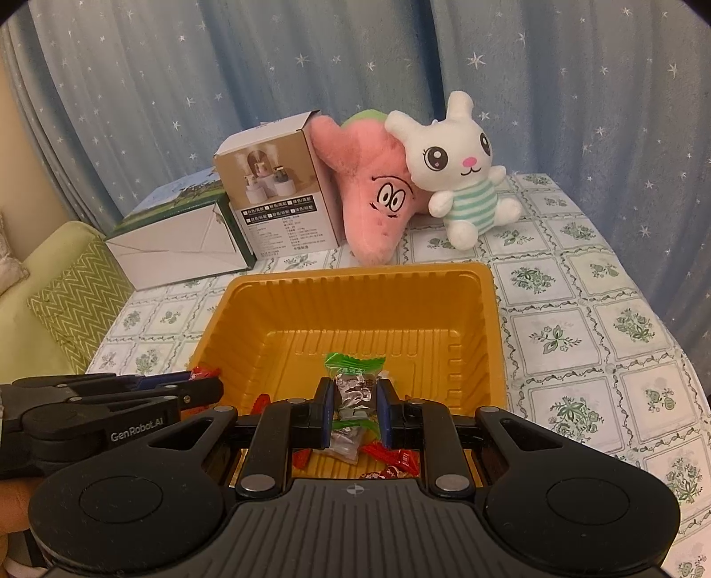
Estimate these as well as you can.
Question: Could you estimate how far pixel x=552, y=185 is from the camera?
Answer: 47.3cm, roughly.

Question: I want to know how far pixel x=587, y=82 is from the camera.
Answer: It's 37.9cm away.

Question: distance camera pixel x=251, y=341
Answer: It's 35.0cm away.

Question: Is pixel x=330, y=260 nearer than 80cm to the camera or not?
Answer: Yes

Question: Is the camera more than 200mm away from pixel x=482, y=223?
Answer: Yes

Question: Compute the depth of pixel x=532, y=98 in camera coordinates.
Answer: Looks like 41.7cm.

